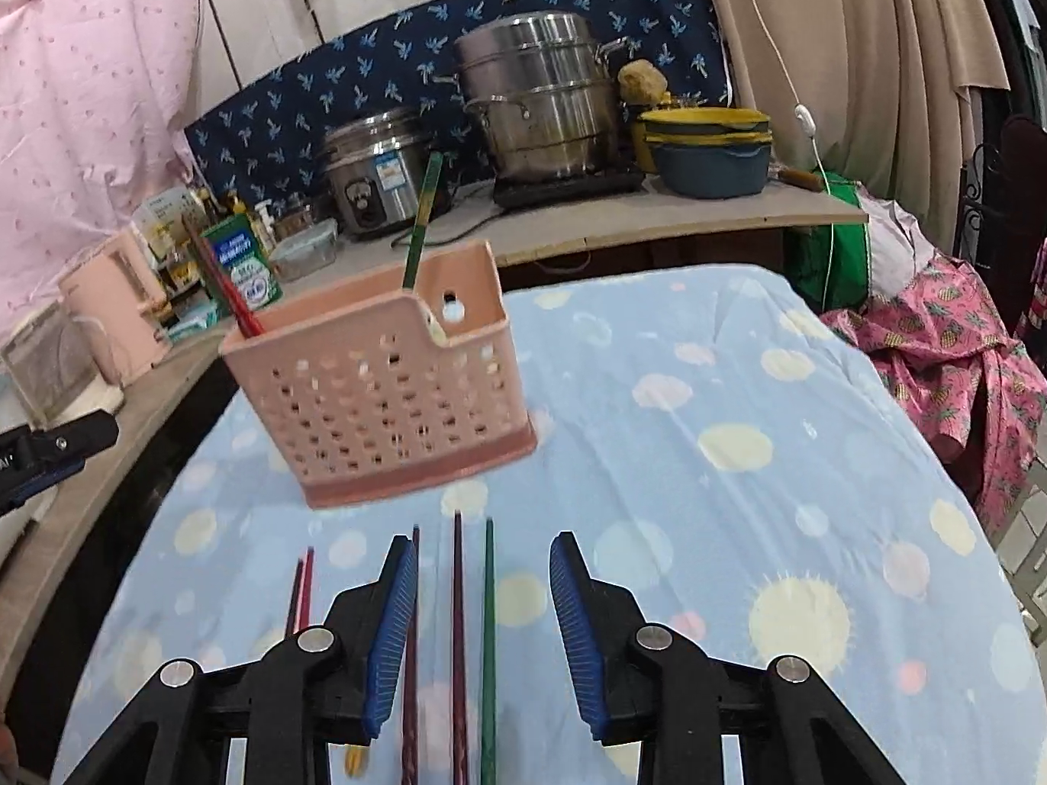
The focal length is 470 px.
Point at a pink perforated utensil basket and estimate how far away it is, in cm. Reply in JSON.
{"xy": [371, 403], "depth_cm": 29.8}
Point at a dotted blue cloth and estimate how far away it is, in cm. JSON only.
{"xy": [731, 465], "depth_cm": 28.3}
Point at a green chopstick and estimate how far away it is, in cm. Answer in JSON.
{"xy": [422, 213], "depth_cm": 22.5}
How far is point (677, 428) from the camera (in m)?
0.324
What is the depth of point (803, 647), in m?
0.181
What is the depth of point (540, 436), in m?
0.355
